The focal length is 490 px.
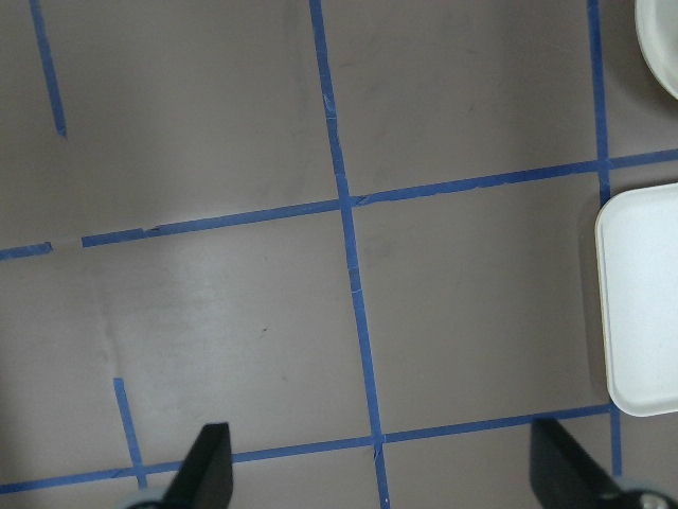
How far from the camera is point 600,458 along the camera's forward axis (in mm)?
496

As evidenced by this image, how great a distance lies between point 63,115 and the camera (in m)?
0.443

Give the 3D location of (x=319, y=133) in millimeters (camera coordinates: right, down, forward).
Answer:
(-20, -109, 444)

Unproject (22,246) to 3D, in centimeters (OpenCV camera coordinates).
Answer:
(-30.0, -0.8, 46.3)

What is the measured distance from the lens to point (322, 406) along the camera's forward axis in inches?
19.26

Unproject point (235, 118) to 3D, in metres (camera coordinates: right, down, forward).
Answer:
(-0.095, -0.122, 0.442)

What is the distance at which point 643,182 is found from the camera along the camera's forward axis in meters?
0.449

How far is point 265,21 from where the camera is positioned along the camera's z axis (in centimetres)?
42.8

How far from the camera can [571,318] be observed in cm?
47.1

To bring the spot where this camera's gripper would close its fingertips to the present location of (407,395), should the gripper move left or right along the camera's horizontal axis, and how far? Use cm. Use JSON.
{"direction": "right", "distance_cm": 5.3}

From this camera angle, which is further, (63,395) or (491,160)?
(63,395)

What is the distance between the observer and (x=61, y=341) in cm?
48.0

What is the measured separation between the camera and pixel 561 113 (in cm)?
43.9

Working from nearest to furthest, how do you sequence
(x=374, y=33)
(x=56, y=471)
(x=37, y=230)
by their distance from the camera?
(x=374, y=33) → (x=37, y=230) → (x=56, y=471)

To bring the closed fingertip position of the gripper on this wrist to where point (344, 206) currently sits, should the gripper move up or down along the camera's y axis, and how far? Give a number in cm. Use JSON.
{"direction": "up", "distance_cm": 10.2}

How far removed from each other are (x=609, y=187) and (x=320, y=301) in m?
0.286

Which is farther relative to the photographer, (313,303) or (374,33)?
(313,303)

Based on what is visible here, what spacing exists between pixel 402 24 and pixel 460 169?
13.5 centimetres

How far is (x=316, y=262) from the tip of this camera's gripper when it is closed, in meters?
0.310

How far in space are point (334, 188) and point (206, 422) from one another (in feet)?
0.873

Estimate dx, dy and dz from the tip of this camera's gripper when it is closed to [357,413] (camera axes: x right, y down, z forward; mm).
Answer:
(4, 100, 330)

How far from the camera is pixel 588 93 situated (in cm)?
43.6

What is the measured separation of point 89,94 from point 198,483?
42.5cm

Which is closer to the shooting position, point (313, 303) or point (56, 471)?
point (313, 303)

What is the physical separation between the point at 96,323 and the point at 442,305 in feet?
1.093

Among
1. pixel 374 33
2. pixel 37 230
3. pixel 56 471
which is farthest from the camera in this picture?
pixel 56 471

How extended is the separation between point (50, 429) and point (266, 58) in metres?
0.422
